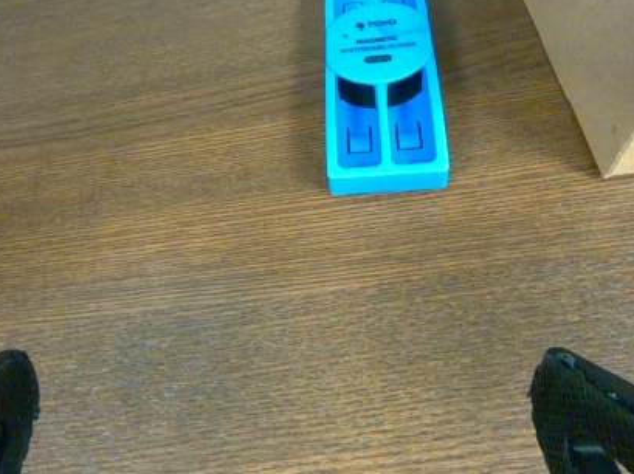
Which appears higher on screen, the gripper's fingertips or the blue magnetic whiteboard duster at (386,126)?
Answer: the blue magnetic whiteboard duster at (386,126)
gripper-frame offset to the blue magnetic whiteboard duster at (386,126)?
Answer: right: 1.7 inches, up: 0.1 inches, forward: 5.6 inches
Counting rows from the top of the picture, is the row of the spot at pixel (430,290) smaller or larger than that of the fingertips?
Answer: smaller
